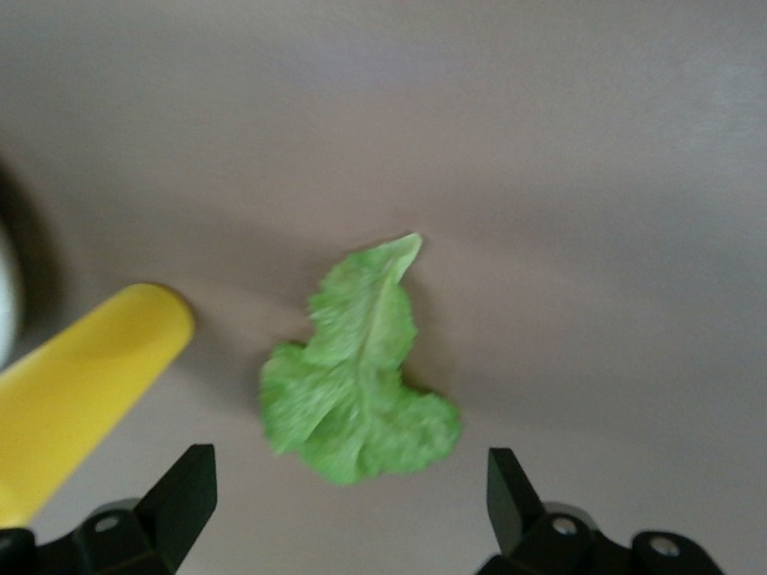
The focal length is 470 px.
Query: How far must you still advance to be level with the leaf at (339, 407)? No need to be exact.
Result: roughly 11 centimeters
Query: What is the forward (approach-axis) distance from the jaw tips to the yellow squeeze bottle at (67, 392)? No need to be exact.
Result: roughly 3 centimeters
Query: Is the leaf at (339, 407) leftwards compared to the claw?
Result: yep
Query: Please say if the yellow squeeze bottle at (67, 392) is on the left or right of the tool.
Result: left
